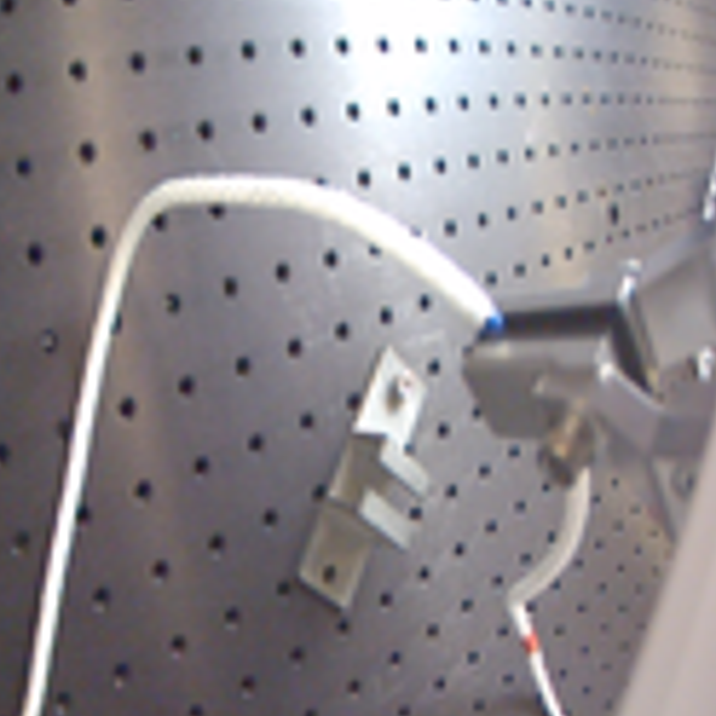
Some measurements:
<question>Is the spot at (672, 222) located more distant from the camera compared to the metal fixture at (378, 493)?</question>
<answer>yes</answer>
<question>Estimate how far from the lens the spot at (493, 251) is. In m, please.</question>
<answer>Roughly 0.325 metres.</answer>
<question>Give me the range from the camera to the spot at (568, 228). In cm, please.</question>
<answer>The spot at (568, 228) sits about 36.6 centimetres away.</answer>
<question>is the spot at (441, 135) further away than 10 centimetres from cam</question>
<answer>yes</answer>
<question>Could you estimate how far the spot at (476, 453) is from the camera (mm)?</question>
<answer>316 millimetres from the camera.</answer>
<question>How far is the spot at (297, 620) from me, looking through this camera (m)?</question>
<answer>Approximately 0.254 metres.</answer>
